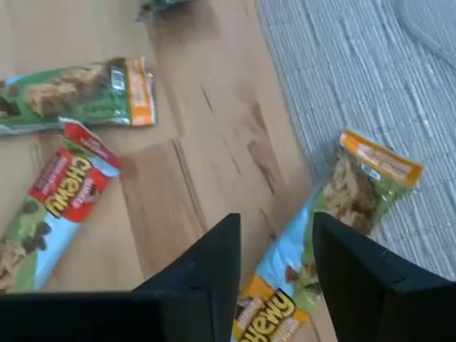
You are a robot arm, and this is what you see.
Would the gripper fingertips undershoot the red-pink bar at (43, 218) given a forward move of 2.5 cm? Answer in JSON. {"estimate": true}
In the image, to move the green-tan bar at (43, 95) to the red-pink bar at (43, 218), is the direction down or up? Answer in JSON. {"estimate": "down"}
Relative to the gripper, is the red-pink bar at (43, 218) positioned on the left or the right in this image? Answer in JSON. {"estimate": "left"}
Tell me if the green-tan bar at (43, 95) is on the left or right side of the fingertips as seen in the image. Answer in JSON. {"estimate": "left"}
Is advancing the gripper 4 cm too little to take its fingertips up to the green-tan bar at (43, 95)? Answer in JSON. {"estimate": true}
